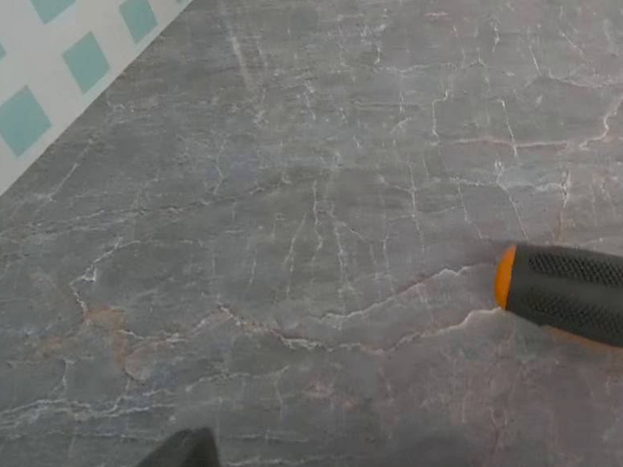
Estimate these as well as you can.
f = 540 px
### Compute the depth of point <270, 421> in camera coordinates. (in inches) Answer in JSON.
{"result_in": 8.0}

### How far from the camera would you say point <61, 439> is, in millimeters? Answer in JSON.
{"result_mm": 221}

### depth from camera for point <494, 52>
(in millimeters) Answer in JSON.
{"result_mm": 307}

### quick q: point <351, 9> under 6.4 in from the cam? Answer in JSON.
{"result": false}

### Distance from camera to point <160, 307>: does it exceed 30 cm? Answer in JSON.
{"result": false}

